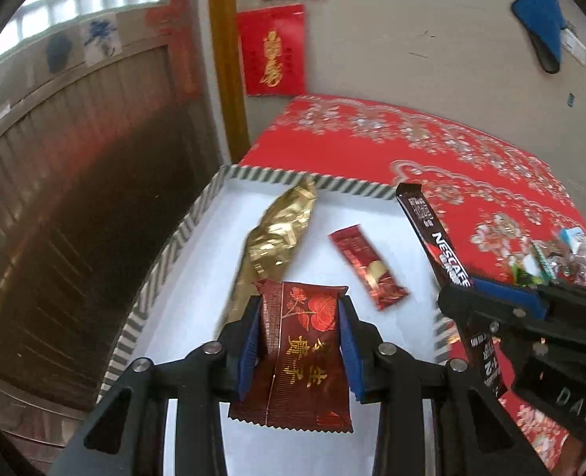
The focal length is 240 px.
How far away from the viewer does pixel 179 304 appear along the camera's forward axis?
18.6 cm

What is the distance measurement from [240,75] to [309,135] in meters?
0.353

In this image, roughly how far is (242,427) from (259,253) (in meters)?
0.133

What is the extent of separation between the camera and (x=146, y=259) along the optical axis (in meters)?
0.430

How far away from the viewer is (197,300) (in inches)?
7.46

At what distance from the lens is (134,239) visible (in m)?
0.392

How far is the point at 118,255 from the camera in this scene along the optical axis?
35.2 centimetres

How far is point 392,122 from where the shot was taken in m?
0.436

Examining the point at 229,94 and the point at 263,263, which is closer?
the point at 263,263

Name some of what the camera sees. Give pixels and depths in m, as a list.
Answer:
- crumpled gold foil packet (277, 234): 0.204 m
- small red stick sachet (366, 268): 0.195 m

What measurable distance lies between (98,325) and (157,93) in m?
0.439

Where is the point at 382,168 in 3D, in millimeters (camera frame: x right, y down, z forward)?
(125, -98, 316)

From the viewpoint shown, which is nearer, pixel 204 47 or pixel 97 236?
pixel 97 236

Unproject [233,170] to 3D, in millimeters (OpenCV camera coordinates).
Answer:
(-66, -75, 256)

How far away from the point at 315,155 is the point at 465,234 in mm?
229

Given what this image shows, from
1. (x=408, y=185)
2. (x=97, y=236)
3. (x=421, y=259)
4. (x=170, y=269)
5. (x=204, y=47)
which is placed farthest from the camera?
(x=204, y=47)

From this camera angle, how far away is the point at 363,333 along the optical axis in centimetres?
8.6

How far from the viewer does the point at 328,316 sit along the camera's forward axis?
0.344ft
